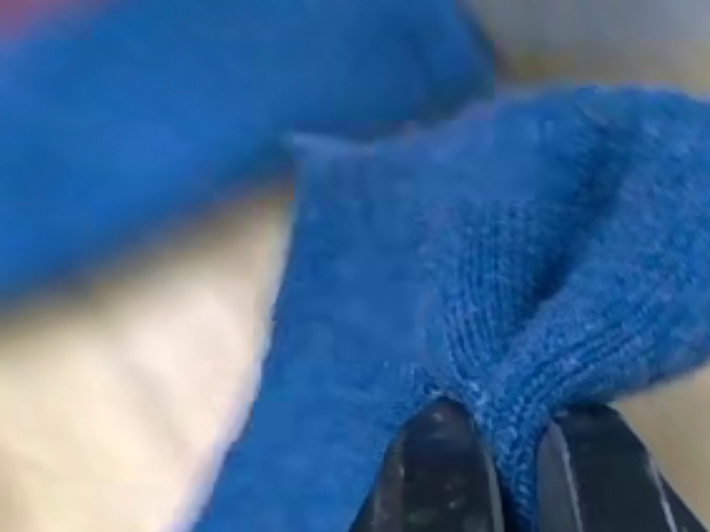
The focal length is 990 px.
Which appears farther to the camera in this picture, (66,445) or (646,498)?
(66,445)

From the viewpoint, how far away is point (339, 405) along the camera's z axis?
131 mm

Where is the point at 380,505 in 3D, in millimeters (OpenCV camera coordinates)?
(2, 19, 76)

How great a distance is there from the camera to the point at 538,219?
10.6cm

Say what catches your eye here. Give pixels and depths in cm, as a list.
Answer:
- blue knit (603, 257): 9.8 cm

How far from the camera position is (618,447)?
0.079 metres

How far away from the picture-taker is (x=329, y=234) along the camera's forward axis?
140 mm

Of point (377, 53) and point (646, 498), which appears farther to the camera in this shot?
point (377, 53)

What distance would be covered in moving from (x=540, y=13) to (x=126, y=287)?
10.5cm

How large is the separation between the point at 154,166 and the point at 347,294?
10.6 cm

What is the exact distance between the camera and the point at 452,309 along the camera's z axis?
103 mm

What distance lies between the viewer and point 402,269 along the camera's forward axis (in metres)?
0.120

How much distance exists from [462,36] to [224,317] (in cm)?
8.5

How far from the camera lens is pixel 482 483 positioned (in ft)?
0.250

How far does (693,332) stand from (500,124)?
1.39 inches

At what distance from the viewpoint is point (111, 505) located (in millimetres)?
192

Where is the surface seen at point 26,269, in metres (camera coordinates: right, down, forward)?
(-0.070, 0.001, 0.215)

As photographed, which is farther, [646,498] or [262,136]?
[262,136]
